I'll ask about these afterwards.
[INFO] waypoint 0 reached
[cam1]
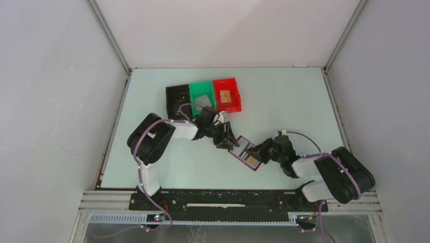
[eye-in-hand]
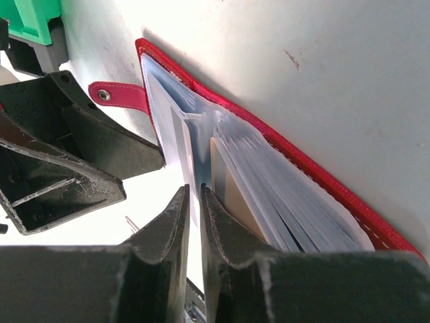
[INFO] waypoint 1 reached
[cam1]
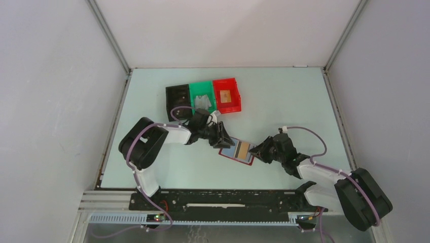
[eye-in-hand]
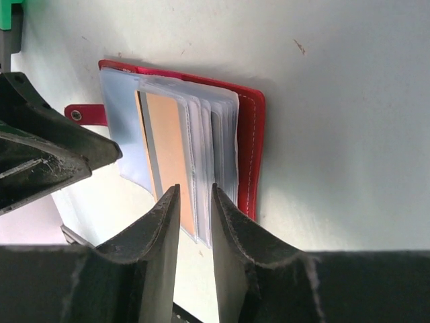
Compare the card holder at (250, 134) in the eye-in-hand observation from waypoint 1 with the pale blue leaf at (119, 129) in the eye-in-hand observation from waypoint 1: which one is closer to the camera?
The card holder.
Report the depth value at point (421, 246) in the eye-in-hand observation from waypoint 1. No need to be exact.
0.10 m.
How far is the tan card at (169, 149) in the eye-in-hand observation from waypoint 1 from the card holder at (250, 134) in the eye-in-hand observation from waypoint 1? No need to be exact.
0.06 m.
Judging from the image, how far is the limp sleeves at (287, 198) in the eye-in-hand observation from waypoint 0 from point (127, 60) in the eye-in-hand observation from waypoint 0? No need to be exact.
0.16 m.
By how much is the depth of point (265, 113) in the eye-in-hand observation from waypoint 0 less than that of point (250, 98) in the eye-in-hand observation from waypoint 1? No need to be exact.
0.03 m.
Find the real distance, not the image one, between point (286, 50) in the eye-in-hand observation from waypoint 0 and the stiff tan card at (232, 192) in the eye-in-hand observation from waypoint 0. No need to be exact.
0.06 m.
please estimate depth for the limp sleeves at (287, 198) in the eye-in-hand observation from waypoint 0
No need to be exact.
0.10 m.
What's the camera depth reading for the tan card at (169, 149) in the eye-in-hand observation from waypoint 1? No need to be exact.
0.17 m.
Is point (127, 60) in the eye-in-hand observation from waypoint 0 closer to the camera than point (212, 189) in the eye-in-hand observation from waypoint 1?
Nope.
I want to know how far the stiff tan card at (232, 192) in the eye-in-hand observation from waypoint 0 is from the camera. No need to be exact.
0.12 m.
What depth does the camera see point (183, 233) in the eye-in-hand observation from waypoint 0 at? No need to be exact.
0.09 m.
